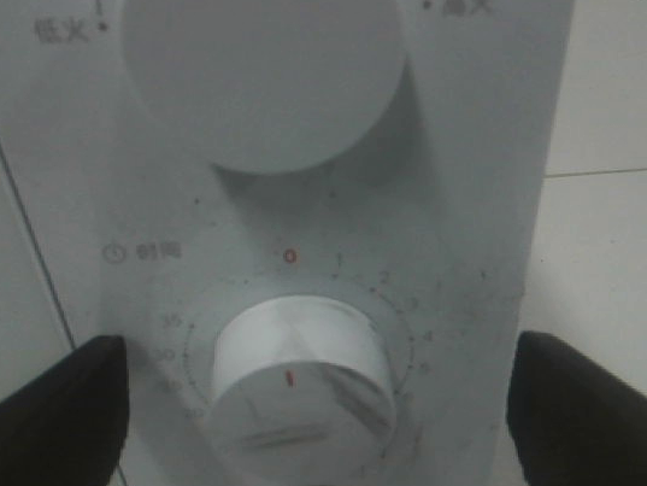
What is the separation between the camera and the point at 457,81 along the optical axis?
97 millimetres

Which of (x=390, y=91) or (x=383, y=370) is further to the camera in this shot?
(x=383, y=370)

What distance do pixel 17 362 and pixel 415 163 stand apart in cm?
9.3

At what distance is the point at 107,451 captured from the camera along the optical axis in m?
0.109

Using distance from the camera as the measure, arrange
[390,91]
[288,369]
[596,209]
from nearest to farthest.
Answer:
[390,91], [288,369], [596,209]

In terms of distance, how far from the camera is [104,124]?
9.9 cm

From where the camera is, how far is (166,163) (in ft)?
0.337

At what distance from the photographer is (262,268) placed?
116mm

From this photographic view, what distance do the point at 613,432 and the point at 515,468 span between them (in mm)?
161

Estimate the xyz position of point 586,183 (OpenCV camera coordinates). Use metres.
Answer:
(0.176, -0.040, 0.407)

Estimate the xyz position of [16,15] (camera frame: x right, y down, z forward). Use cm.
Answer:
(-4.6, -3.4, 8.9)

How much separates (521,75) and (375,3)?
35 mm

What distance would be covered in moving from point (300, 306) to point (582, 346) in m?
0.210

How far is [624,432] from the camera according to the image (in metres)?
0.084

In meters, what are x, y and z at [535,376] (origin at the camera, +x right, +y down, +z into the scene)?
(0.038, 0.024, 0.110)

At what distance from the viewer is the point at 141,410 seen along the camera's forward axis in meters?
0.138

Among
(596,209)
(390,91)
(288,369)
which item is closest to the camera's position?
(390,91)

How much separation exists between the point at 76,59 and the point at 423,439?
113 mm

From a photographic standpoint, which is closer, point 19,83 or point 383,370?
point 19,83

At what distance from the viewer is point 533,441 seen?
112 mm

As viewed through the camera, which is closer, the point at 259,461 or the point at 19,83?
the point at 19,83

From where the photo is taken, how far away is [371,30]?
75 mm

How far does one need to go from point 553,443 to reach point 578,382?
0.57 inches
